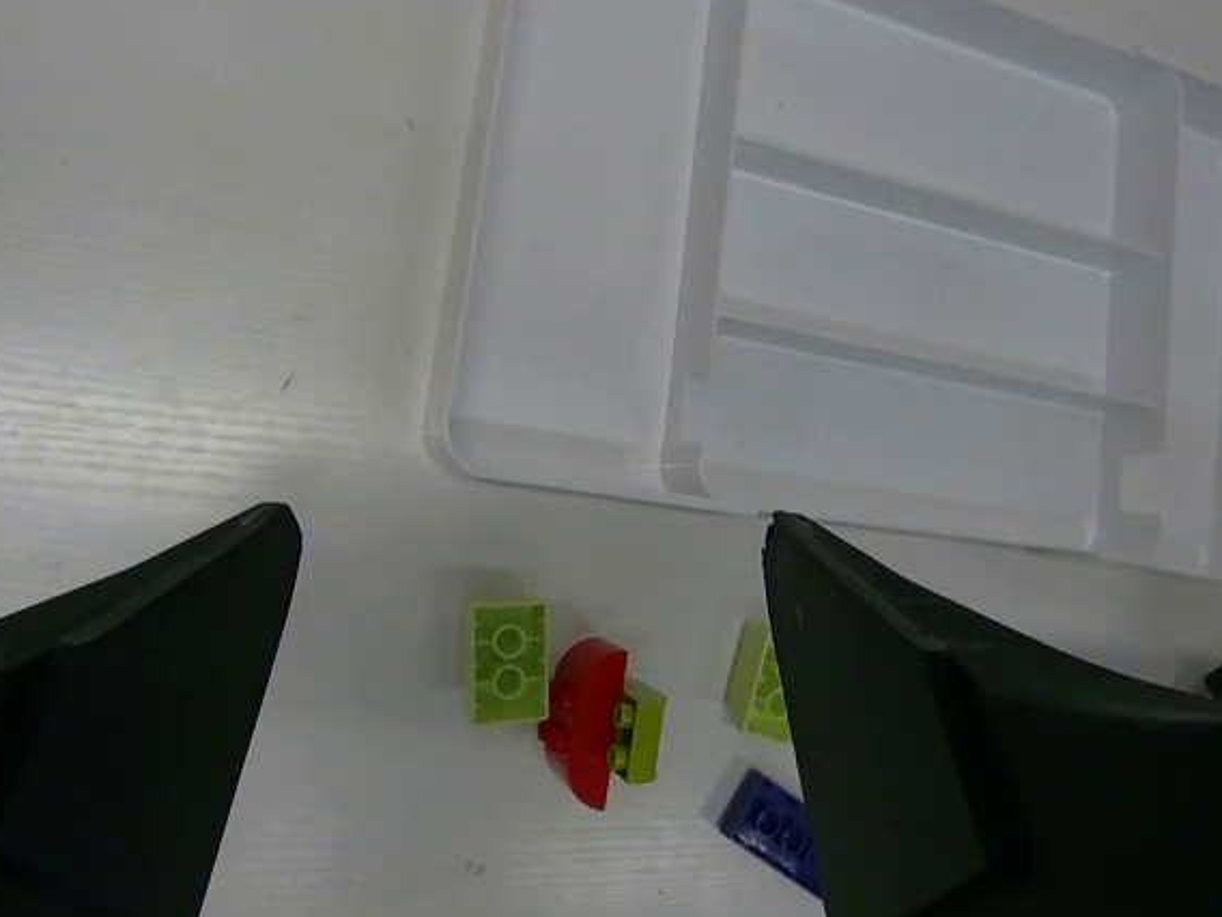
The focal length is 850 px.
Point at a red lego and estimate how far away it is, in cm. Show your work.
Position in the image: (577, 735)
Edge pixels: (570, 784), (592, 638)
Size in pixels = √((592 − 570)² + (784 − 638)²) = 148 px
Physical size ≈ 5.8 cm
Distance from the camera = focal length × physical size ÷ size in pixels = 850 × 5.8 ÷ 148 = 33.3 cm
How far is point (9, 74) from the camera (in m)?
0.309
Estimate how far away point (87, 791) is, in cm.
8.5
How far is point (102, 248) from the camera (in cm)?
31.5
